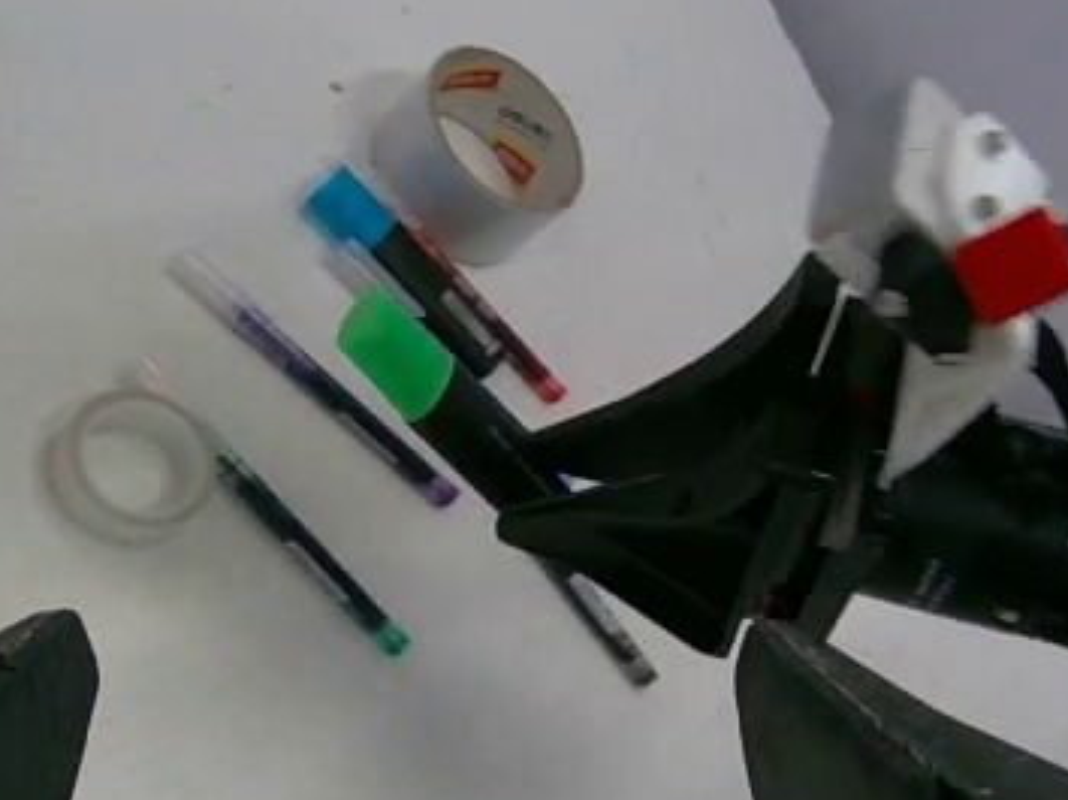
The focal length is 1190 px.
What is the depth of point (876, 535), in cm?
28.3
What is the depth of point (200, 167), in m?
0.465
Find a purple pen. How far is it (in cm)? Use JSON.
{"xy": [209, 288], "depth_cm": 44.6}
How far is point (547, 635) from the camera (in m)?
0.489
